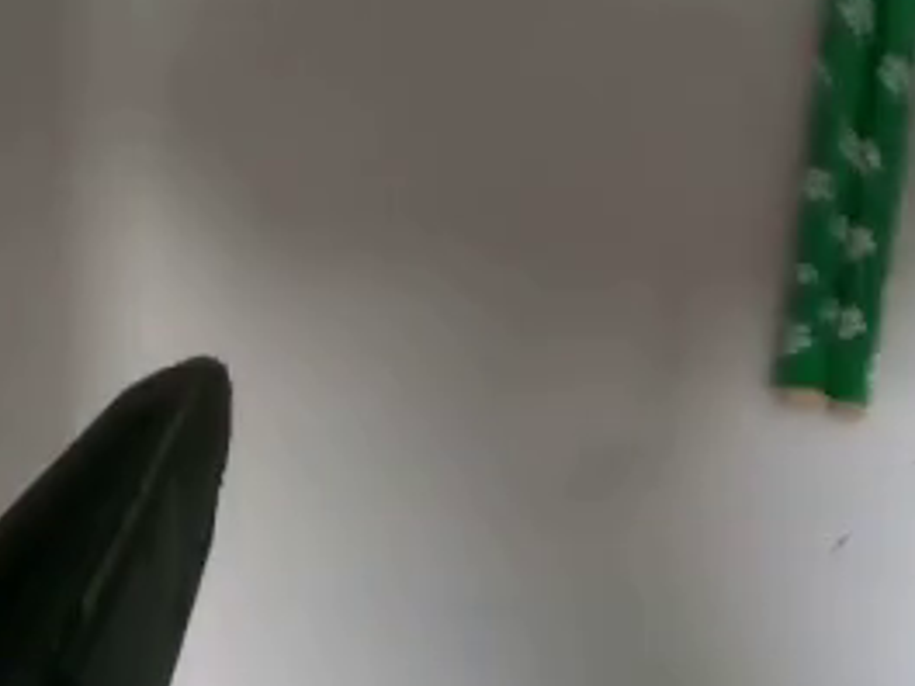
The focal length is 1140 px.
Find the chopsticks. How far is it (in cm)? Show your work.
Pixel: (861, 213)
Edges: (812, 92), (911, 107)
Apparent size = √((911 - 812)² + (107 - 92)²) = 100 px
True size ≈ 1.6 cm
Distance = focal length · true size / apparent size = 1140 · 1.6 / 100 = 18.2 cm
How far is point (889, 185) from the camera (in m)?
0.179
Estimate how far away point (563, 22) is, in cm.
18.0
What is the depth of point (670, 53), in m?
0.181
